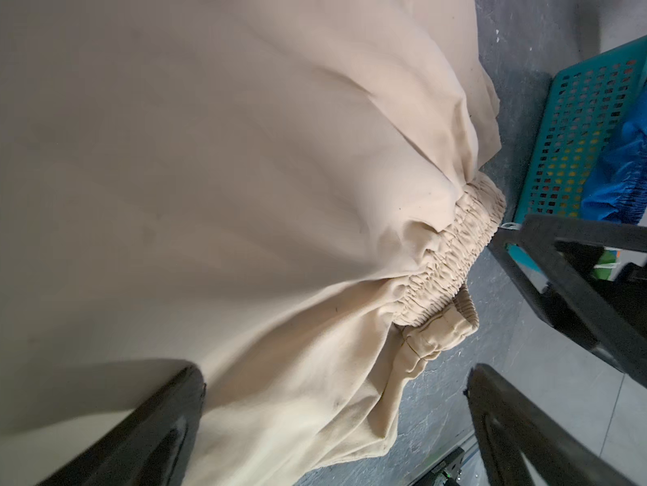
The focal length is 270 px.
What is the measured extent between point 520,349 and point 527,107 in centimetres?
53.4

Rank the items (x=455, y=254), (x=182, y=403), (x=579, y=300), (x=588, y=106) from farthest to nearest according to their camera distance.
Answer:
(x=588, y=106) → (x=455, y=254) → (x=579, y=300) → (x=182, y=403)

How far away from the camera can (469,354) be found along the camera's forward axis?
1.369ft

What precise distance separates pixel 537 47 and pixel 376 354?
0.429 meters

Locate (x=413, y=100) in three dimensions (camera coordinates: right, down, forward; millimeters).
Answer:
(46, -67, 133)

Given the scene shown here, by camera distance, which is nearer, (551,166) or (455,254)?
(455,254)

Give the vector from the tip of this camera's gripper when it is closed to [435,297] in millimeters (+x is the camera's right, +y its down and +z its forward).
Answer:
(70, -14, 81)

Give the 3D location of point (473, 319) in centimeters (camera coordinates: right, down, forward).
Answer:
(10.5, 4.9, 18.5)

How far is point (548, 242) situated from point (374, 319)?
97 millimetres

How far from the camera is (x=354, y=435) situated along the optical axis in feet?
0.586

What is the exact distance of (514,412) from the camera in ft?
0.235

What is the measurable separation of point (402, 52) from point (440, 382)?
1.215 ft

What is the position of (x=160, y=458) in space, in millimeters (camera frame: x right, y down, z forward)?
(-46, 58, 83)

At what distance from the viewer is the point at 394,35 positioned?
11.5 centimetres

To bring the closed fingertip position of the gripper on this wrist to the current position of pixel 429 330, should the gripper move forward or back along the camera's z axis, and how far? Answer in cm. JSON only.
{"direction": "forward", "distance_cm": 8.7}

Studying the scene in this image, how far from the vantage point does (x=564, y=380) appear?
572 mm

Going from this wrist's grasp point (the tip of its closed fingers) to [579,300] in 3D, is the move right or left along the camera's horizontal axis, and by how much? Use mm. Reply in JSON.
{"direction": "right", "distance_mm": 118}

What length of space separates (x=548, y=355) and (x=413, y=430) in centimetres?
47.3

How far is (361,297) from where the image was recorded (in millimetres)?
143

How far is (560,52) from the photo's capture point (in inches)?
15.56

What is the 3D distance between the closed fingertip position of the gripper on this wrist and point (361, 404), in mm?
93

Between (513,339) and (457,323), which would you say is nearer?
(457,323)

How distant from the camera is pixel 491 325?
18.00 inches

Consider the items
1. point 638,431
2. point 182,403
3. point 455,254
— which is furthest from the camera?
point 638,431

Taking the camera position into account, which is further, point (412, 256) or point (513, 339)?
point (513, 339)

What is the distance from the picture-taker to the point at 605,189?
0.290m

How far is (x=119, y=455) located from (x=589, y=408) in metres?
0.803
